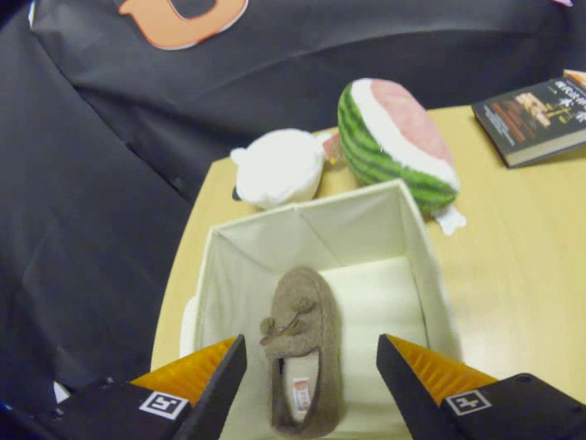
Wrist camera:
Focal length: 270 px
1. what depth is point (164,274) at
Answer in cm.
84.3 centimeters
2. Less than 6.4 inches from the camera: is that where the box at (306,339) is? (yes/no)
no
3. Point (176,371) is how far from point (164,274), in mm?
855 millimeters
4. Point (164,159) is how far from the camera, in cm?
80.7 centimeters
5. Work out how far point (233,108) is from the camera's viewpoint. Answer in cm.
65.1 centimeters
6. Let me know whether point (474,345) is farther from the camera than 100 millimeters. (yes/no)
yes
